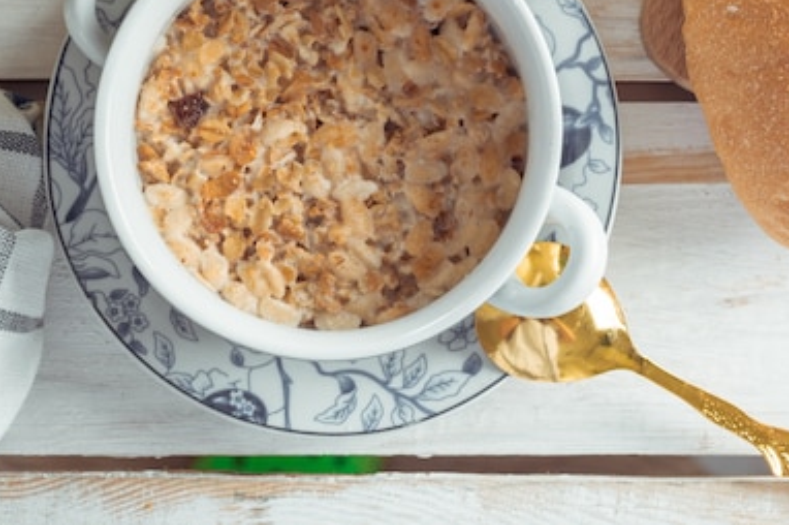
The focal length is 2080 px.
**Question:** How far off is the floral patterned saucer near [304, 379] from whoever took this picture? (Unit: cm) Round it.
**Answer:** Somewhere near 54 cm.

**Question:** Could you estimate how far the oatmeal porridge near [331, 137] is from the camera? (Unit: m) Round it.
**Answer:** 0.53 m from the camera.

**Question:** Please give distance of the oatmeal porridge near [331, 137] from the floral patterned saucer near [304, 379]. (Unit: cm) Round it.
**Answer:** 6 cm or so.

